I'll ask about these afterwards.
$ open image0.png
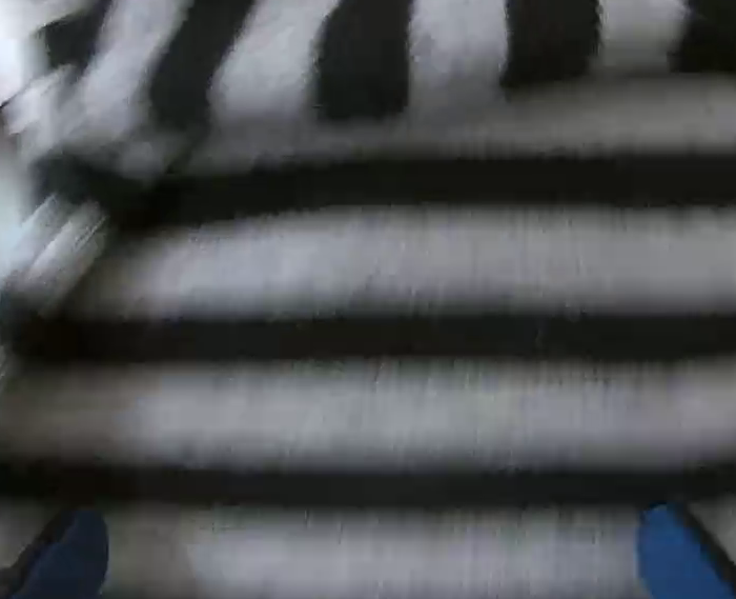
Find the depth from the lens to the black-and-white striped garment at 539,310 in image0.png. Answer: 0.095 meters
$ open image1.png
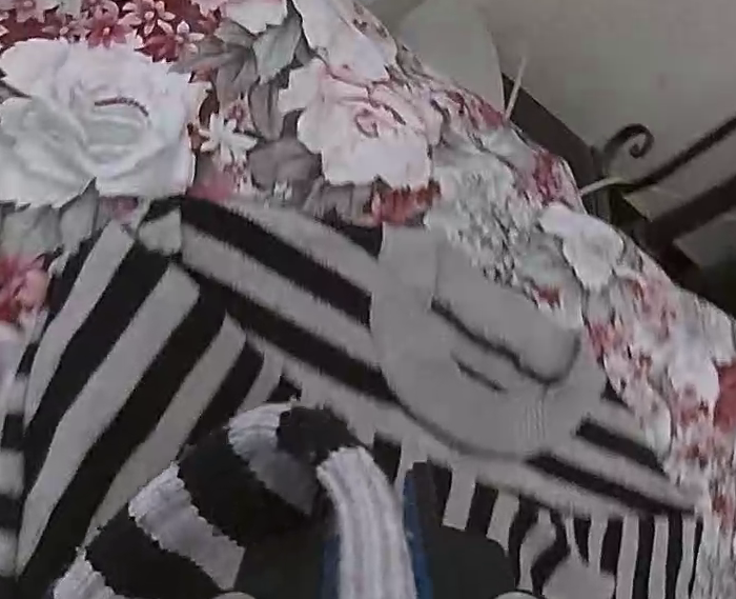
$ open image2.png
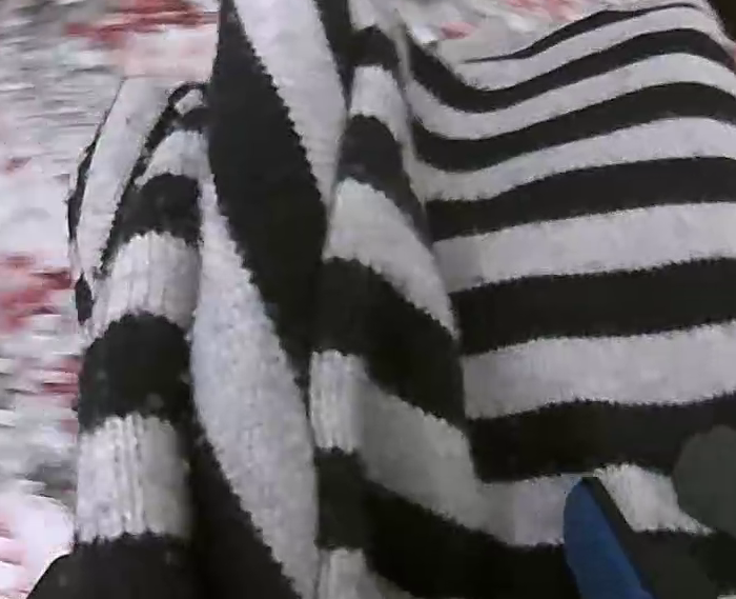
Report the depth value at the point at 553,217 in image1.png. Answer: 0.336 meters
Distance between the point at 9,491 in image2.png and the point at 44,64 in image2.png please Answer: 0.165 meters
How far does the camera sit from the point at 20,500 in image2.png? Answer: 0.177 meters
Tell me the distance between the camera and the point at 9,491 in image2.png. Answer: 0.177 meters
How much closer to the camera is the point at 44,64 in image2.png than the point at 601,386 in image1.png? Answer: 0.102 meters
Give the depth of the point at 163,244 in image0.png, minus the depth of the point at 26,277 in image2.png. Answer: -0.100 meters
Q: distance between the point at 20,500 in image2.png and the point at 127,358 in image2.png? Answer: 0.140 meters
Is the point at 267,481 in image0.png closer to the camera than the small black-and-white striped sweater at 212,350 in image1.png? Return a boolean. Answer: true
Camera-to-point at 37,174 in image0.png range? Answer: 0.109 meters
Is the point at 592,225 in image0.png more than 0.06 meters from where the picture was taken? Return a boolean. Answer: true
